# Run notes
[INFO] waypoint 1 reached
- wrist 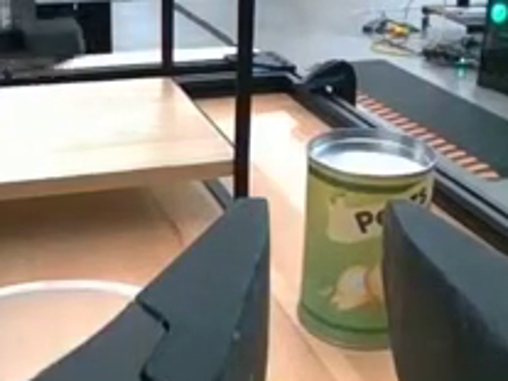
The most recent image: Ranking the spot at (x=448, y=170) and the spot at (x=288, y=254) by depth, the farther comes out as the spot at (x=448, y=170).
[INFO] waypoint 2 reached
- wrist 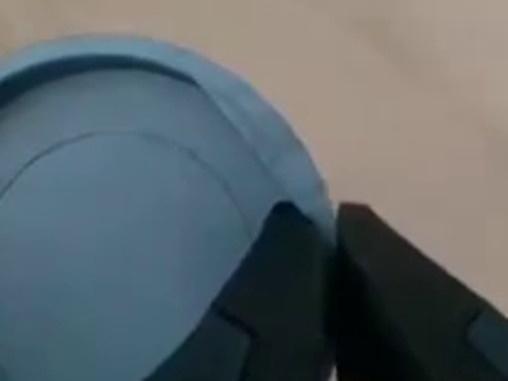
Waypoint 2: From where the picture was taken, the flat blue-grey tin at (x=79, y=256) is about 0.113 metres away.
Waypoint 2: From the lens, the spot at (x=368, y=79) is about 0.238 metres away.
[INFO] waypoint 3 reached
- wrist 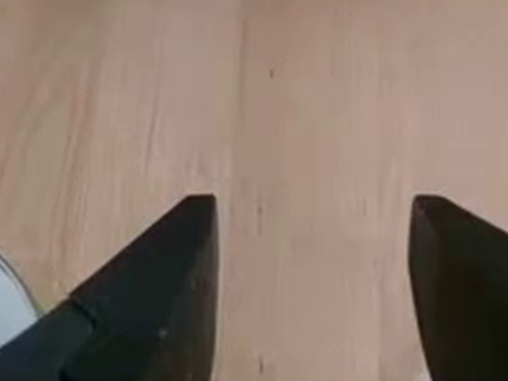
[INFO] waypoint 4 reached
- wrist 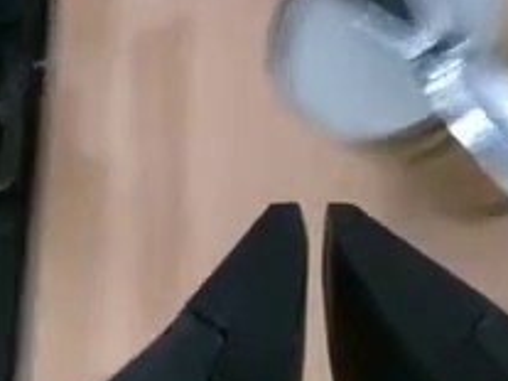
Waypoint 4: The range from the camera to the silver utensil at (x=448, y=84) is 0.183 metres.
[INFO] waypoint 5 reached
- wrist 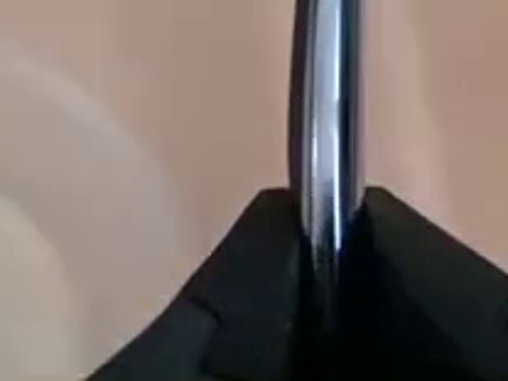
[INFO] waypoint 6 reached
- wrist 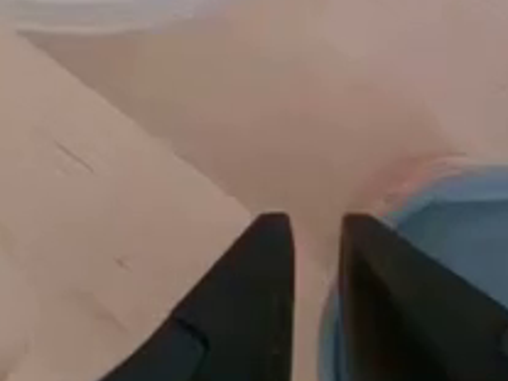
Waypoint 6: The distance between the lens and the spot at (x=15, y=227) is 0.226 metres.
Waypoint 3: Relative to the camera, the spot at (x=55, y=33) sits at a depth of 0.274 metres.
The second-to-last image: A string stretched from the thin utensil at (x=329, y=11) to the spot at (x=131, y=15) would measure 0.158 metres.
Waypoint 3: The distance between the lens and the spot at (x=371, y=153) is 0.256 metres.
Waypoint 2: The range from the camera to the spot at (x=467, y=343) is 0.067 metres.
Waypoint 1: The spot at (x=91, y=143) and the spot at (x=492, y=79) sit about 4.100 metres from each other.
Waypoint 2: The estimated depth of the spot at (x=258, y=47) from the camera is 0.243 metres.
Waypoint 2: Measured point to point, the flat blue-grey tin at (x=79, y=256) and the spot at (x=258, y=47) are 0.143 metres apart.
